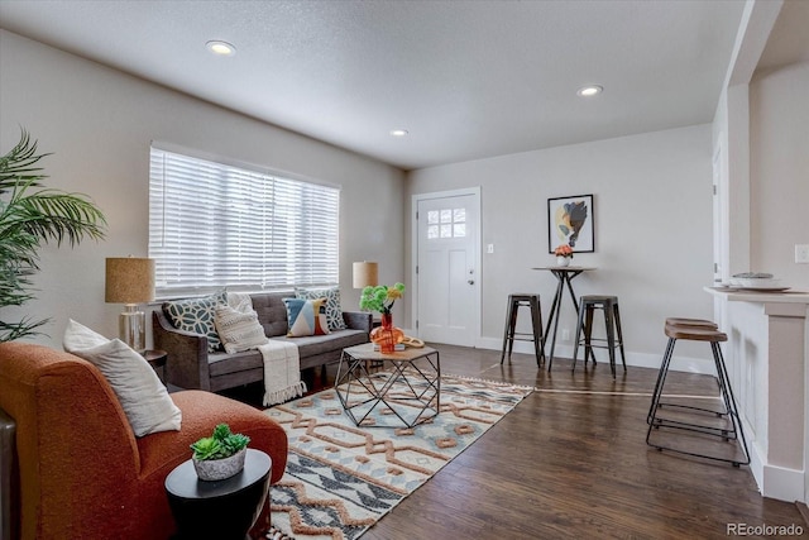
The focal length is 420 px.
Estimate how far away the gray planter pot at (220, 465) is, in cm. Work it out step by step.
Endpoints: (192, 459), (248, 450)
Real span ≈ 17.7 cm
Span in pixels = sqrt((248 - 192)^2 + (459 - 450)^2) = 57 px
Distance from the camera = focal length * real span / span in pixels = 420 * 17.7 / 57 = 130.4 cm
